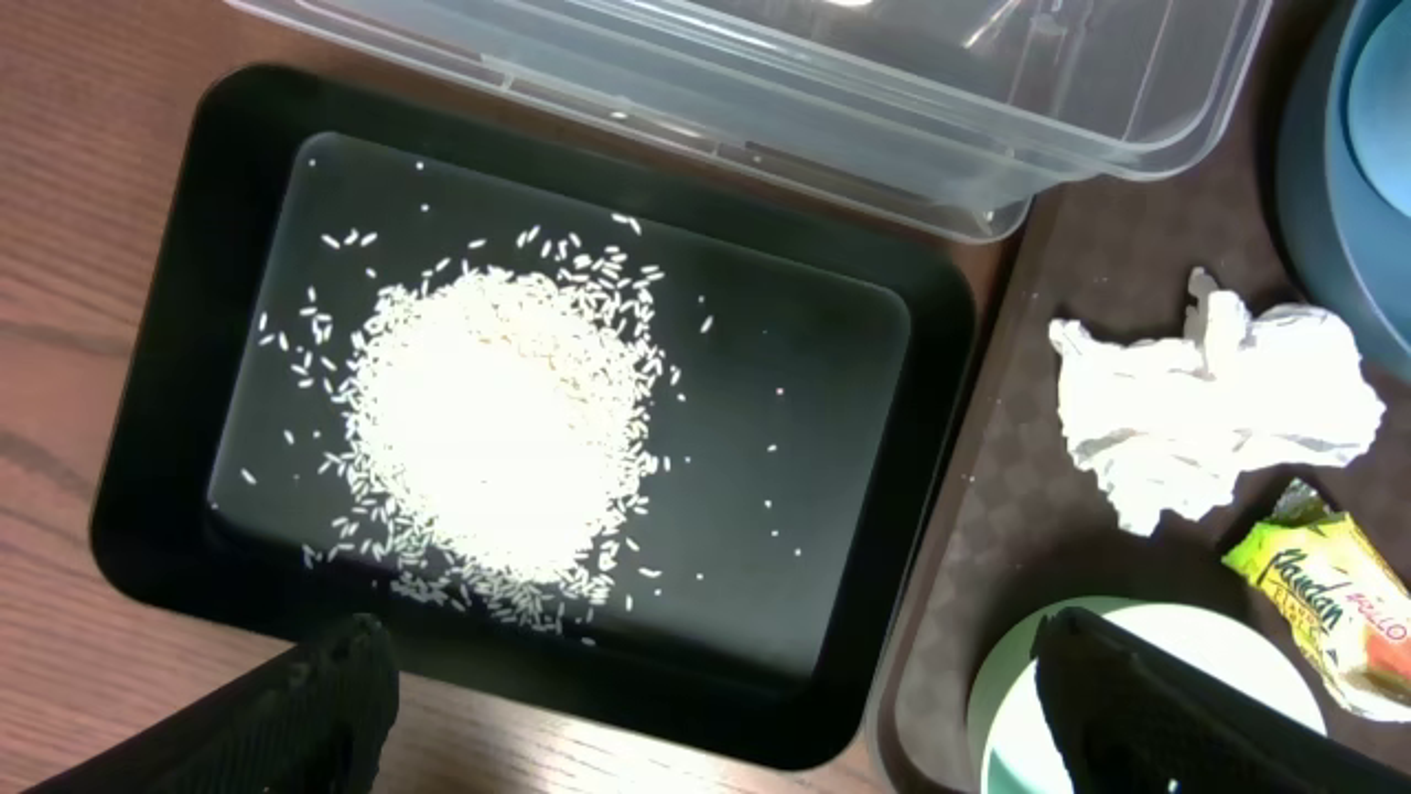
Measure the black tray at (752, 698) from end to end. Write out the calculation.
Real span ≈ 27.8 cm
Edge pixels: (147, 317), (923, 522)
Apparent span = √((923 - 147)² + (522 - 317)²) = 803 px
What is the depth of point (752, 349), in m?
0.277
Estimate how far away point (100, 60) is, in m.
0.270
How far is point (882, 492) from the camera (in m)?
0.275
